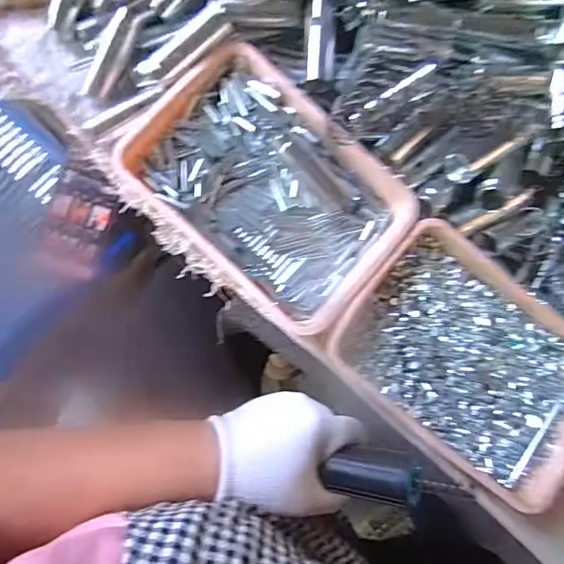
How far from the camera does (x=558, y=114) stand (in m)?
0.346

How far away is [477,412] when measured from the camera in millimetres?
355

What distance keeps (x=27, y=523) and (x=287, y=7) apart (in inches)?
16.12

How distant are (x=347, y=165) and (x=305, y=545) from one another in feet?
0.946

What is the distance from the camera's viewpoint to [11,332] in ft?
1.681

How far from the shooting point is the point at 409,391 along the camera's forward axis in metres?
0.355

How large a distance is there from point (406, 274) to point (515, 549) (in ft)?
0.795

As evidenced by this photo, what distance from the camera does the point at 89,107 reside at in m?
0.364

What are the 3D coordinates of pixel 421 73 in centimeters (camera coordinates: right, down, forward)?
(10.5, -15.8, 34.3)

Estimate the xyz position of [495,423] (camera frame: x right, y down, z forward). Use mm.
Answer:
(167, 111, 356)

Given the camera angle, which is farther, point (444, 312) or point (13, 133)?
point (13, 133)

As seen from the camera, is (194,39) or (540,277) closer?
(194,39)

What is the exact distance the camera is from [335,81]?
1.185 feet

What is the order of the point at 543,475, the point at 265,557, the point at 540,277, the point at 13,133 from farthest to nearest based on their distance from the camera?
the point at 13,133, the point at 540,277, the point at 543,475, the point at 265,557

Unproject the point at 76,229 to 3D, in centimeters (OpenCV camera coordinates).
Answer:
(-23.0, -5.9, 50.6)

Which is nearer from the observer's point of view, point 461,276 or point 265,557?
point 265,557

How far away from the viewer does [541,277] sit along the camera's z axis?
386 millimetres

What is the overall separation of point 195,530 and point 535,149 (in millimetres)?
367

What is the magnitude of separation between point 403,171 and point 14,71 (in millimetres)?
311

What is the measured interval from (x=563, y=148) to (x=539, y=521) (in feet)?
0.989

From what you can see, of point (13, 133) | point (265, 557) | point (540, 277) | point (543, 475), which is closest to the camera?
point (265, 557)

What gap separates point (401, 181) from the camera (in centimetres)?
35.0

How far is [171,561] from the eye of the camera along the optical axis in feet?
0.699
